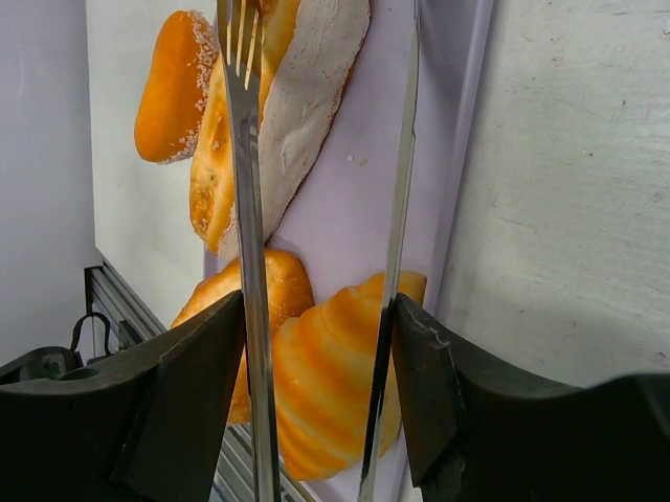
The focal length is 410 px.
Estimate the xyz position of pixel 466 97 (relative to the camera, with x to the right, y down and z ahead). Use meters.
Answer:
(0.053, -0.064, 0.164)

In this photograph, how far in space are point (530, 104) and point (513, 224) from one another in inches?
1.76

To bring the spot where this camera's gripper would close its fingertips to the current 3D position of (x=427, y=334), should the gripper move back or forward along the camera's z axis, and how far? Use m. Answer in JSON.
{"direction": "back", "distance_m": 0.047}

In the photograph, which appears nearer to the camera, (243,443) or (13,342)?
(243,443)

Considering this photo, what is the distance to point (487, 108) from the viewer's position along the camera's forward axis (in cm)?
16.2

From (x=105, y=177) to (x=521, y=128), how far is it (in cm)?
63.2

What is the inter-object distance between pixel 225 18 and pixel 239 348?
12.1cm

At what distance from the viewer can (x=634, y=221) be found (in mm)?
129

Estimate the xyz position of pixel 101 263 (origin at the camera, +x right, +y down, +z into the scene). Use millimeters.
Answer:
(-442, 11, 767)

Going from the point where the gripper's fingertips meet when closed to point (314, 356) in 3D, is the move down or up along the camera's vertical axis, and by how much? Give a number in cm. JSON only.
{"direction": "down", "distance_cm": 2.9}

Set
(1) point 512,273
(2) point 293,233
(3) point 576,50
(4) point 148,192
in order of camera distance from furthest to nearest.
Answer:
(4) point 148,192
(2) point 293,233
(1) point 512,273
(3) point 576,50

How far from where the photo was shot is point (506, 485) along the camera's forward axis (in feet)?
0.193

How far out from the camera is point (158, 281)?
0.480 meters

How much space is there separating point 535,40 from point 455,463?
14.6cm

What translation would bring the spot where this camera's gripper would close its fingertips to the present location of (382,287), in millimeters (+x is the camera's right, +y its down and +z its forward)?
(27, -3, 31)

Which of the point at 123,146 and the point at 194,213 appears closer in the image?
the point at 194,213

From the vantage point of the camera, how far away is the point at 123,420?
6.3 centimetres

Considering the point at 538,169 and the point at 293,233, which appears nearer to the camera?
the point at 538,169

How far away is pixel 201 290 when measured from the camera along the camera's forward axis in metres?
0.260

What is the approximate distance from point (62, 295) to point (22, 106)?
0.331 meters

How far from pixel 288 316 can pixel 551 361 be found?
139 millimetres

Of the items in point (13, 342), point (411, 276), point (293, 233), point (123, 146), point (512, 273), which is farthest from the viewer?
point (13, 342)

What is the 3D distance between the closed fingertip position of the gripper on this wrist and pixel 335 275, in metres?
0.088

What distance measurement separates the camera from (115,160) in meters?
0.565

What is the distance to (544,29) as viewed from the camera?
143mm

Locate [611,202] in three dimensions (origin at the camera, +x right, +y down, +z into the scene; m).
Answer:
(0.091, -0.018, 0.134)

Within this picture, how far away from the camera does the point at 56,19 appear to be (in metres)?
0.622
